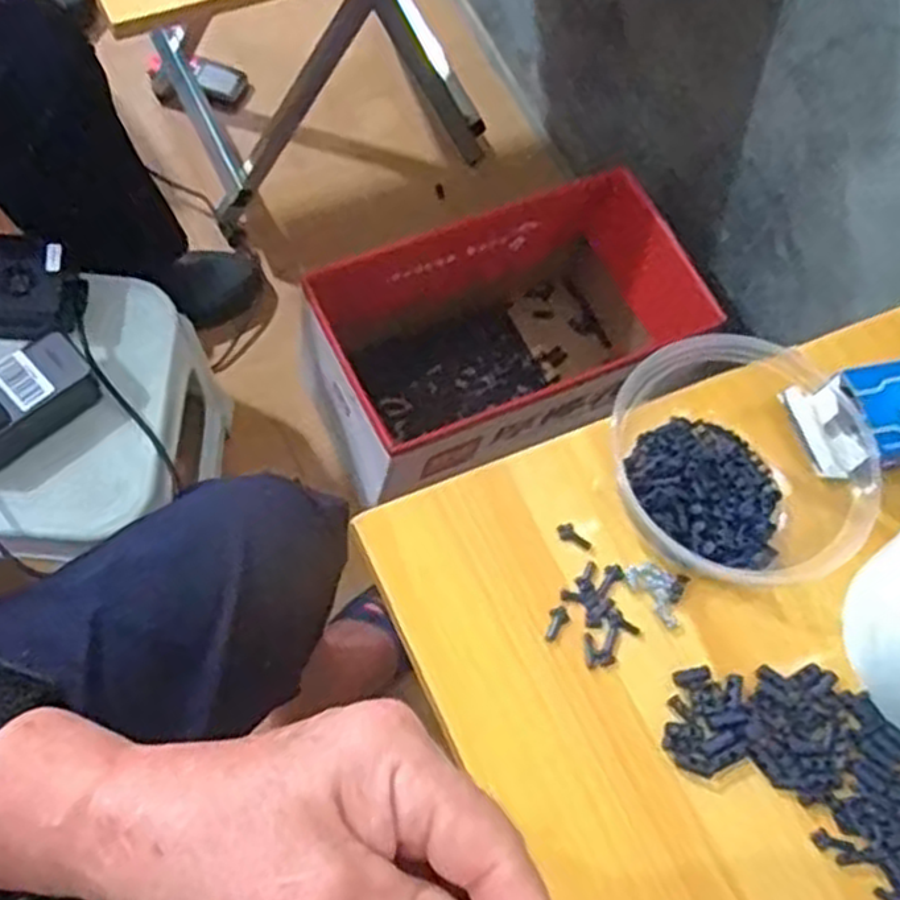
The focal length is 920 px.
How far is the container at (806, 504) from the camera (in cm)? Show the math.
Edge pixels: (612, 458), (879, 458)
Actual size ≈ 14.2 cm
Size in pixels = 879 − 612 = 267 px
Distance = focal length × actual size / size in pixels = 920 × 14.2 / 267 = 48.9 cm
